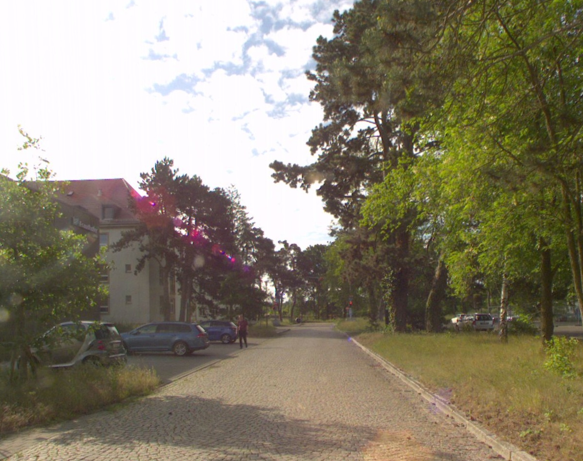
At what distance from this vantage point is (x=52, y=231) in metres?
10.6

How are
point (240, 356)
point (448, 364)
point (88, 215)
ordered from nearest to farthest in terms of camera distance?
point (448, 364) → point (240, 356) → point (88, 215)

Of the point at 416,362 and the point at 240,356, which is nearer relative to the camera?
the point at 416,362

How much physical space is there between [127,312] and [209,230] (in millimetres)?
13480

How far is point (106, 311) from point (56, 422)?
185 feet

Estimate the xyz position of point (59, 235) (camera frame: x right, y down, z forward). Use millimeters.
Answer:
(-5003, 147, 10556)

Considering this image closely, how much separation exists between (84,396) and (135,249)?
47.5 metres

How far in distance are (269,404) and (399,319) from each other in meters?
19.4

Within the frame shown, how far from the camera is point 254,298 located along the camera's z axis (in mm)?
42039

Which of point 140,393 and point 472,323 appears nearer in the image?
point 140,393

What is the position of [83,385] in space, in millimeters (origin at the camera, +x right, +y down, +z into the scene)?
(-3737, 2741, 8285)

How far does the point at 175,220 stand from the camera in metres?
46.4

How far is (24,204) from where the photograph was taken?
10.7m

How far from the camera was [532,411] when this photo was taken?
5992 millimetres

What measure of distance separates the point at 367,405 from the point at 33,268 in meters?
7.18

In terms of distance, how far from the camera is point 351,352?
66.0 ft

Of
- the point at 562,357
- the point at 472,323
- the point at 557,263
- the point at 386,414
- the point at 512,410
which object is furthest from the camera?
the point at 472,323

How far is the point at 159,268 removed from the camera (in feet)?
185

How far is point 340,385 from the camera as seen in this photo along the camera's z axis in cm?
1018

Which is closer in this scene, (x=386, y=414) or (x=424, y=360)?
(x=386, y=414)

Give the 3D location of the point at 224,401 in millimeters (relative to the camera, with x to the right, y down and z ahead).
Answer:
(-1247, 3141, 8502)

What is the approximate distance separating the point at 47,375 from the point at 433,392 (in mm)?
8071

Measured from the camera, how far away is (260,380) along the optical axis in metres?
11.4
